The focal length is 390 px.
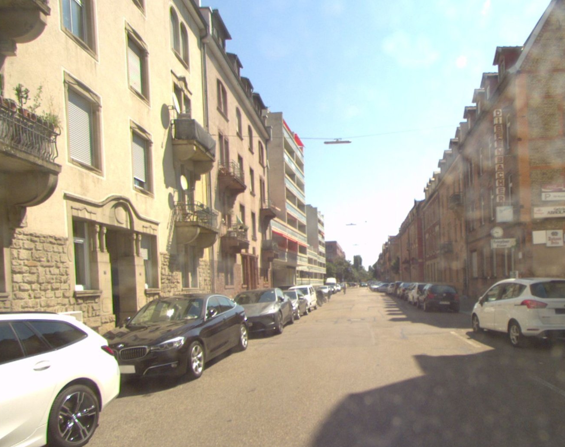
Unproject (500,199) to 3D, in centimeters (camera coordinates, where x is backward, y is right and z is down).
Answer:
(-1873, 1119, -132)

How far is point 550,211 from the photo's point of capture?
17.5 m

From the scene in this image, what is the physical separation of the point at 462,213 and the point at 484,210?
4.54 m

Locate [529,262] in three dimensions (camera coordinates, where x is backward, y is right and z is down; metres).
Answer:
(-17.56, 12.39, 1.78)

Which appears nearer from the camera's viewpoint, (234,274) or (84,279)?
(84,279)

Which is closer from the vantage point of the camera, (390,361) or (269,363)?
(390,361)

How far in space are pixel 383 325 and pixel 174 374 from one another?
29.7 feet

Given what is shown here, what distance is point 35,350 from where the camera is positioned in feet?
13.9

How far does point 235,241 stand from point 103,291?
36.9ft

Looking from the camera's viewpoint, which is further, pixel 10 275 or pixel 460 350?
pixel 10 275

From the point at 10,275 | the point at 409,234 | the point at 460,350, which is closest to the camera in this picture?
the point at 460,350

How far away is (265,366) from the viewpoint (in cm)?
813

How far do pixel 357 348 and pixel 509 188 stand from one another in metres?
16.1

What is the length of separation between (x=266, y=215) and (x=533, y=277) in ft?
71.8

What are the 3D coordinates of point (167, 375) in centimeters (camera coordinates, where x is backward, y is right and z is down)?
(-653, -179, 246)

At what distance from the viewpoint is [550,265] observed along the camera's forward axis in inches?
680

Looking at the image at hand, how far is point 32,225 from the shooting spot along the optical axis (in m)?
10.8

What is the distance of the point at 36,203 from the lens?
10018 millimetres

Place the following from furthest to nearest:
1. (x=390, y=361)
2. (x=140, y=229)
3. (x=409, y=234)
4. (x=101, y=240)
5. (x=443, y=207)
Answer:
(x=409, y=234)
(x=443, y=207)
(x=140, y=229)
(x=101, y=240)
(x=390, y=361)

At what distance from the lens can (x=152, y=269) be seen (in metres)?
16.3

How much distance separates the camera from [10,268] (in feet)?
32.9

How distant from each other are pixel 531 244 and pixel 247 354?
1553cm

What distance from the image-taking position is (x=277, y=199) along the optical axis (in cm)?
4483
